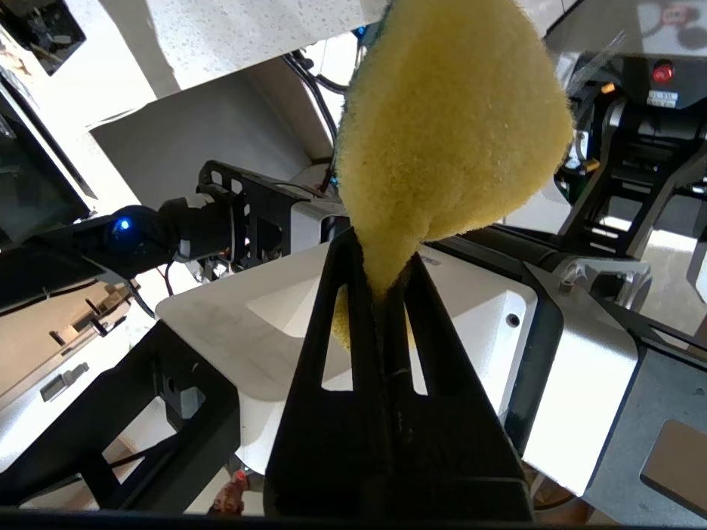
Operator: For the log: distance between the spot at pixel (277, 155) and the spot at pixel (603, 199), in centimeters? Reply in plain English.
Robot: The spot at pixel (277, 155) and the spot at pixel (603, 199) are 117.9 cm apart.
Operator: Can you tell me whether the spot at pixel (155, 226) or the spot at pixel (7, 444) is closer to the camera? Reply in plain English.
Robot: Between the spot at pixel (155, 226) and the spot at pixel (7, 444), the lens is nearest to the spot at pixel (155, 226).
Operator: In terms of distance to the camera, which is greater: the spot at pixel (277, 155) or the spot at pixel (23, 328)? Reply in plain English.
Robot: Of the spot at pixel (277, 155) and the spot at pixel (23, 328), the more remote from the camera is the spot at pixel (23, 328).
Operator: Depth reading at the spot at pixel (78, 52), in centimeters? Reply in plain English.
Robot: The distance between the lens and the spot at pixel (78, 52) is 68.8 cm.
